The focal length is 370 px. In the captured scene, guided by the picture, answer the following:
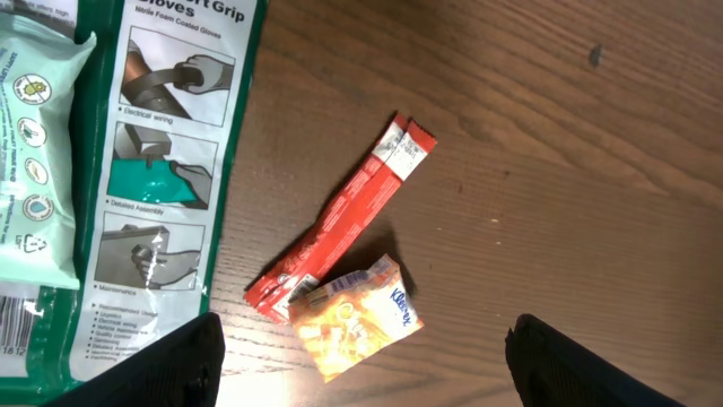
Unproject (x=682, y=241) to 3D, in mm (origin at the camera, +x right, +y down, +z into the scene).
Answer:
(283, 33, 323)

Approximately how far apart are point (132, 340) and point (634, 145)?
377mm

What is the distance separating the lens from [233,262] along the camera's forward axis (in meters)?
0.227

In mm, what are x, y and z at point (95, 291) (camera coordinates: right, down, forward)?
(-145, 47, 196)

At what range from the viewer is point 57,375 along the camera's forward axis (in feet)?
0.652

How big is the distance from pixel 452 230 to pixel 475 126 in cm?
7.4

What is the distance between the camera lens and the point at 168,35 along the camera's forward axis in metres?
0.184

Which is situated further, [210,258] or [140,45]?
[210,258]

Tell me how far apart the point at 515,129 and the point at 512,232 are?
0.076 metres

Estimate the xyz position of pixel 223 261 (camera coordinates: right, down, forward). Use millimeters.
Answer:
(-87, 35, 225)

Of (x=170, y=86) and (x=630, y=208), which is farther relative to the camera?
(x=630, y=208)

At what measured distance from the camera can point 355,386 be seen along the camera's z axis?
26.4 cm

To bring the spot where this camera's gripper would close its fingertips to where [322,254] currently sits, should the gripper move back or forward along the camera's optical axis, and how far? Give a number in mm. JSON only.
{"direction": "forward", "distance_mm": 132}

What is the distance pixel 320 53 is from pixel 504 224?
0.577 ft

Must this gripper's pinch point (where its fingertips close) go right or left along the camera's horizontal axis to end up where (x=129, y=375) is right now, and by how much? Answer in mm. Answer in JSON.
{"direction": "left", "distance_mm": 40}

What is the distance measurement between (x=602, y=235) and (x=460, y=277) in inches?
5.15

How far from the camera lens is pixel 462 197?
259 mm

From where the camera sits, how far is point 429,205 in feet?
0.834

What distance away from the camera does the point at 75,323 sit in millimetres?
196

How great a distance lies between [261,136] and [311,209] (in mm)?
54

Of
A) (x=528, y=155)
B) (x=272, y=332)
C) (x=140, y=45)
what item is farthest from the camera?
(x=528, y=155)

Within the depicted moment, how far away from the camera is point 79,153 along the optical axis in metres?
0.185

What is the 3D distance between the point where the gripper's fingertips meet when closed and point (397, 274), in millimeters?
122

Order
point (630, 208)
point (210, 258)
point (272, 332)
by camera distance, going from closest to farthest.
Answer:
point (210, 258)
point (272, 332)
point (630, 208)

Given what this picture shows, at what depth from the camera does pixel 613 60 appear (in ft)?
0.896

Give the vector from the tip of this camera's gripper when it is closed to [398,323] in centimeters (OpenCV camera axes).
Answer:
(2.2, 3.9, 12.8)
